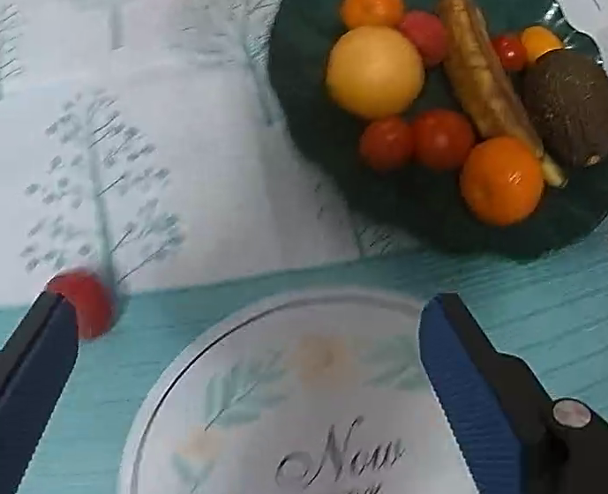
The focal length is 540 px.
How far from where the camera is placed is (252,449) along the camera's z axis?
0.779 feet

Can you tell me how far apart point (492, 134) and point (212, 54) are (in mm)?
176

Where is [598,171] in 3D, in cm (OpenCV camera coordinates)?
(18.2, -3.9, 29.6)

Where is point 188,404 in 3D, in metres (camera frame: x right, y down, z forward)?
(-0.052, 0.074, 0.241)

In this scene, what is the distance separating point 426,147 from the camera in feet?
0.921

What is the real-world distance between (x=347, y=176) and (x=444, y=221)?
5.6 centimetres

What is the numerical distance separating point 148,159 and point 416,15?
0.574 ft

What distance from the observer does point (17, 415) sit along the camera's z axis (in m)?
0.081

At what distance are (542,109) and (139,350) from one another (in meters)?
0.251

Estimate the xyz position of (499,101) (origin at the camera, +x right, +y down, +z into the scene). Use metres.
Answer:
(0.109, -0.077, 0.279)

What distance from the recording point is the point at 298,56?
0.301 m

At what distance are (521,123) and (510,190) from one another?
0.152 feet

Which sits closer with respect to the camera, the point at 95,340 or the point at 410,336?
the point at 95,340

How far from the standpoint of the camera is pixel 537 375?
0.267 m

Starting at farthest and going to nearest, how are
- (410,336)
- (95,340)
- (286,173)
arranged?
(286,173), (410,336), (95,340)

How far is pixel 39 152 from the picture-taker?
0.278m

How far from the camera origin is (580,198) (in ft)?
0.960

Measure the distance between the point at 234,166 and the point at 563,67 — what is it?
19.9 centimetres

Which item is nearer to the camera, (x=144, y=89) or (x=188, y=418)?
(x=188, y=418)

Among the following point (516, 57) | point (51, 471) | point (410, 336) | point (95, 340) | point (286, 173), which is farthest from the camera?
point (516, 57)

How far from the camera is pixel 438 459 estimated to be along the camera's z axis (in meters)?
0.246

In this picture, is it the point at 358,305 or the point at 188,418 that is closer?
the point at 188,418

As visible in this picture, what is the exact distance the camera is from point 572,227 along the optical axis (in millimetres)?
276
